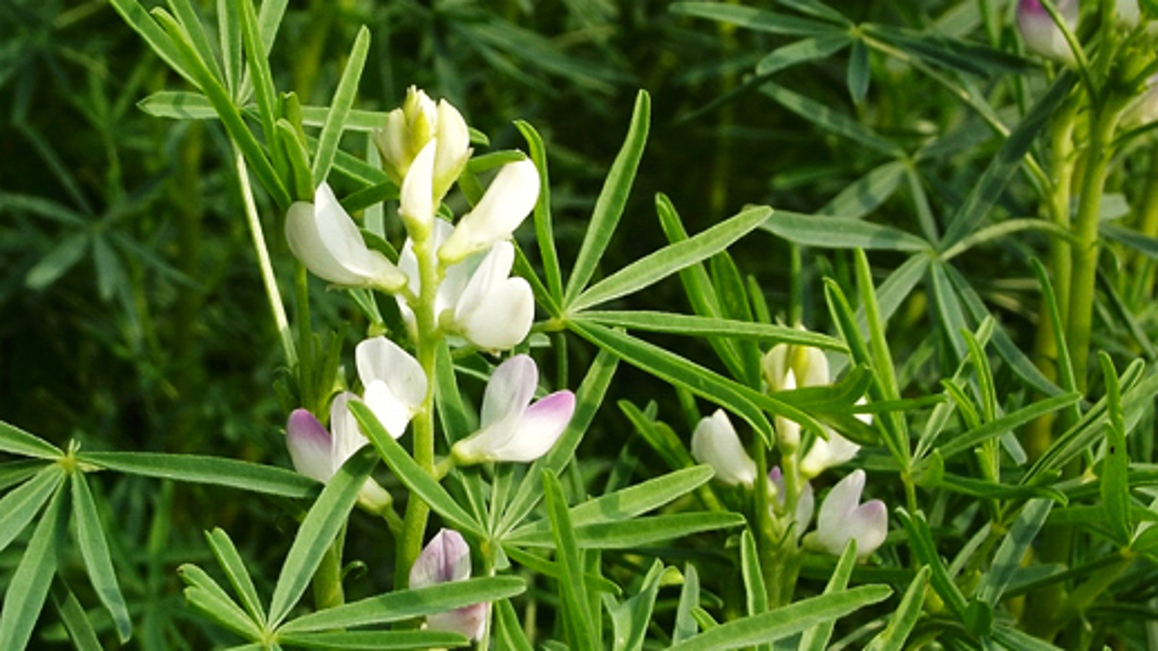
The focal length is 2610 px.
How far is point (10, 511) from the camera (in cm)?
33.8
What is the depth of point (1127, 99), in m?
0.42
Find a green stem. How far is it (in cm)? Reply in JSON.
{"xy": [428, 410], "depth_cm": 33.3}
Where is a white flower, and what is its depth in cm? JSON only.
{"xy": [381, 399], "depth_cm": 32.6}
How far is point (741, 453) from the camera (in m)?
0.39
